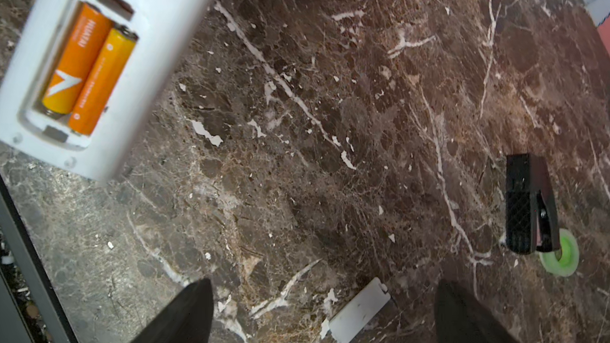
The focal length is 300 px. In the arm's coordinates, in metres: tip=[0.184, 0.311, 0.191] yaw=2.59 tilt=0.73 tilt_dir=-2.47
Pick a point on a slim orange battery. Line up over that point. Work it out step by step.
Slim orange battery: at (117, 48)
Spot straight below the gripper: (259, 234)
Offset right in the image ≈ -0.072 m
Offset up in the image ≈ 0.081 m
Image right, in the arm's axes = (cos(yaw), sin(yaw)) = (cos(2.59), sin(2.59)) = (-0.852, 0.524)
Image up, in the arm's axes = (-sin(yaw), cos(yaw)) = (-0.524, -0.852)
Move = offset right × image right + offset up × image up = -0.072 × (-0.852, 0.524) + 0.081 × (-0.524, -0.852) = (0.019, -0.107) m
Target = tip + move = (0.184, 0.311) + (0.019, -0.107) = (0.203, 0.204) m
Distance to move = √(0.019² + (-0.107)²) = 0.109 m
Already lined up (within 0.02 m)? 0.109 ≥ 0.02, so no
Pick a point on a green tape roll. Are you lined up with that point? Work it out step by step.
Green tape roll: at (562, 265)
Spot straight below the gripper: (259, 234)
Offset right in the image ≈ 0.352 m
Offset up in the image ≈ -0.048 m
Image right, in the arm's axes = (cos(yaw), sin(yaw)) = (cos(2.59), sin(2.59)) = (-0.852, 0.524)
Image up, in the arm's axes = (-sin(yaw), cos(yaw)) = (-0.524, -0.852)
Move = offset right × image right + offset up × image up = 0.352 × (-0.852, 0.524) + (-0.048) × (-0.524, -0.852) = (-0.275, 0.225) m
Target = tip + move = (0.184, 0.311) + (-0.275, 0.225) = (-0.091, 0.536) m
Distance to move = √((-0.275)² + 0.225²) = 0.355 m
Lined up (within 0.02 m)? 0.355 ≥ 0.02, so no
